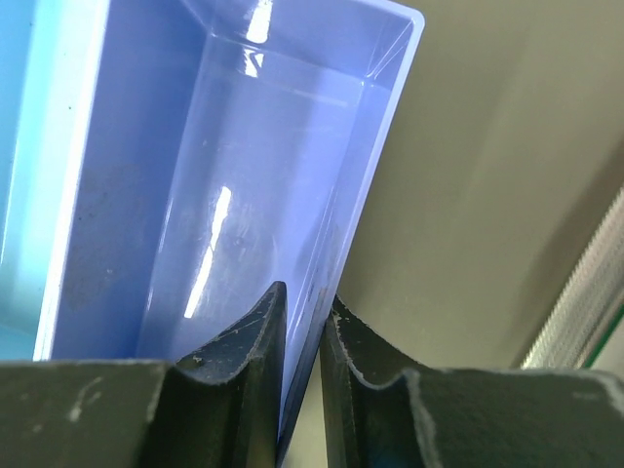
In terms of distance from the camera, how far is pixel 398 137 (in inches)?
6.27

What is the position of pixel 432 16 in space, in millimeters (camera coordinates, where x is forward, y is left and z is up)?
(149, -48, 87)

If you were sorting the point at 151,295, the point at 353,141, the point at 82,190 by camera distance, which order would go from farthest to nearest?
1. the point at 151,295
2. the point at 353,141
3. the point at 82,190

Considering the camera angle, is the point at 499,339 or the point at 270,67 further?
the point at 499,339

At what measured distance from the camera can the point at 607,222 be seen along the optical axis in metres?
0.159

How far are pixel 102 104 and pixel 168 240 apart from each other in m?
0.073

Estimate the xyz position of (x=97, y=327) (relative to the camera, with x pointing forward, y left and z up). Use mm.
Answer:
(131, 74, -31)

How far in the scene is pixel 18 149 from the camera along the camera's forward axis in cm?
16.3

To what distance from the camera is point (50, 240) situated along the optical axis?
168mm

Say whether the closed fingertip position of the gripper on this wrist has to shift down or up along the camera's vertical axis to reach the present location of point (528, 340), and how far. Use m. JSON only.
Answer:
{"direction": "down", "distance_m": 0.027}

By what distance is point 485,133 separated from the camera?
0.157m

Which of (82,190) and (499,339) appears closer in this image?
(82,190)

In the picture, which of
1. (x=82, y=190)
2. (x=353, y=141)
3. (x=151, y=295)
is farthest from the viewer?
(x=151, y=295)

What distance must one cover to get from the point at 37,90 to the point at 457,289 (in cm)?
20.0

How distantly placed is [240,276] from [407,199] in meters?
0.080

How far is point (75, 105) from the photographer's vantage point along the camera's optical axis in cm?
15.9

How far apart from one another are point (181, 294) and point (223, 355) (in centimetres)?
9.8

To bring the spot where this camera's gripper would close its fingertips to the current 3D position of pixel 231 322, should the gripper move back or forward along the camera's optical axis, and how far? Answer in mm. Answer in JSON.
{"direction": "forward", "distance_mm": 22}

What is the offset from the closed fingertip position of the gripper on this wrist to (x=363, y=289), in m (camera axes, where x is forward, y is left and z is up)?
(0.024, -0.027, -0.003)

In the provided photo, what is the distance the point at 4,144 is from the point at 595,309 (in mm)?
263

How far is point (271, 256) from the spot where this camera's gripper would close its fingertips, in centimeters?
2.5

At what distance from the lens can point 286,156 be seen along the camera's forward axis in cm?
15.8

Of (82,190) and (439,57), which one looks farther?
(439,57)

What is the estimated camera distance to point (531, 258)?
16.5cm

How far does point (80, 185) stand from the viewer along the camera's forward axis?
102 millimetres

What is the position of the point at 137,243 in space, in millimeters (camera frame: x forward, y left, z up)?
(144, 66, -2)

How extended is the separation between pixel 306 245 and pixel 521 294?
0.322ft
